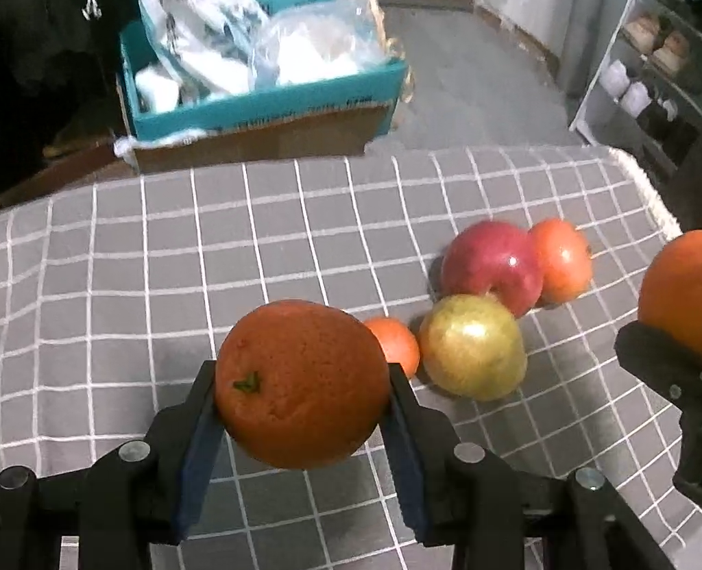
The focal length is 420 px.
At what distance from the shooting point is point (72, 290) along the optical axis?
24.0cm

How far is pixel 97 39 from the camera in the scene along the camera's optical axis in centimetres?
41.3

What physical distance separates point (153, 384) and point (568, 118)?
1408 millimetres

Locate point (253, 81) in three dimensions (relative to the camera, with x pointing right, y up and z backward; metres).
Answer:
(-0.117, 0.255, -0.473)

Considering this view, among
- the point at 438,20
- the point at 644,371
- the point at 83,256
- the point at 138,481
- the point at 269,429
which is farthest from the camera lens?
the point at 438,20

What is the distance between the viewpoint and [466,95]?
1.132 metres

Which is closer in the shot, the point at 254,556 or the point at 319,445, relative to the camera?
the point at 319,445

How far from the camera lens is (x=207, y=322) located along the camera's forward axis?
0.266 m

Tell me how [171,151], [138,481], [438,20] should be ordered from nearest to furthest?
[138,481]
[171,151]
[438,20]

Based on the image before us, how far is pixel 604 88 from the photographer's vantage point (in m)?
0.944

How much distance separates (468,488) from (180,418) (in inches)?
2.47

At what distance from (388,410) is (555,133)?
4.213ft

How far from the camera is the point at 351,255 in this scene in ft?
1.035

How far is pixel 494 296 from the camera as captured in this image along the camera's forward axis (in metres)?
0.270

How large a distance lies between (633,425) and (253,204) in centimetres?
35.8

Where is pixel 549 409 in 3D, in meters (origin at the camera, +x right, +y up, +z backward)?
(0.149, -0.092, -0.278)

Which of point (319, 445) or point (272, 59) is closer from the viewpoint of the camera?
point (319, 445)

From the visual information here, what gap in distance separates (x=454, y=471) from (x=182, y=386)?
8.16 inches

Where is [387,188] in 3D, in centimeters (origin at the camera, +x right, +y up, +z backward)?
(3.1, 7.8, -33.7)

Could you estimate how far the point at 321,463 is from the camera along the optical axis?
96mm

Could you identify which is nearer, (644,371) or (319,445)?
(319,445)

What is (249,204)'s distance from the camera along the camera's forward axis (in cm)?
30.9

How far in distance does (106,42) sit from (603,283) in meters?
0.659
